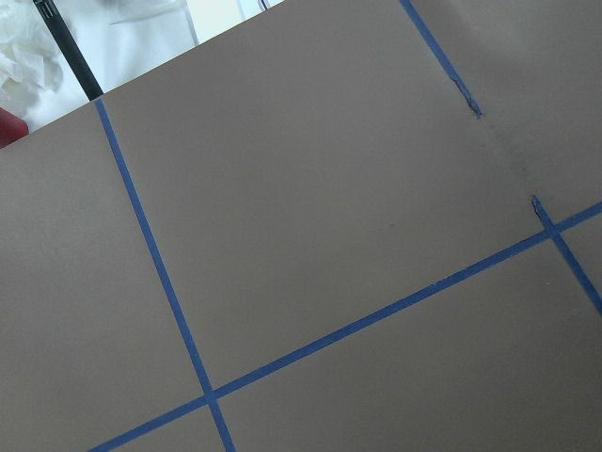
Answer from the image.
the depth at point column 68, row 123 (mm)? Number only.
570
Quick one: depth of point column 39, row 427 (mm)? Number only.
494
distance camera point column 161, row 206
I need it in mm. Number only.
527
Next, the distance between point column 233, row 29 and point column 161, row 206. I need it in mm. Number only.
245
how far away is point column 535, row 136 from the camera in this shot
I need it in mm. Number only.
477
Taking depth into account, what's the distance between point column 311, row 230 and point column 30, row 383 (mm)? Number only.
372
